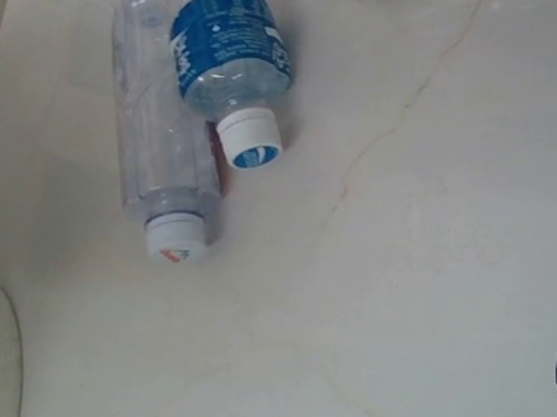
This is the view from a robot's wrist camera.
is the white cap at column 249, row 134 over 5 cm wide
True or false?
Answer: False.
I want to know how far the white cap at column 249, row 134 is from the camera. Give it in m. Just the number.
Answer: 0.296
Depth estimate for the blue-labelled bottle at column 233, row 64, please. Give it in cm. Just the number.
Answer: 29.9
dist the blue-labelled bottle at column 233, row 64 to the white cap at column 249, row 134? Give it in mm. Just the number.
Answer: 37
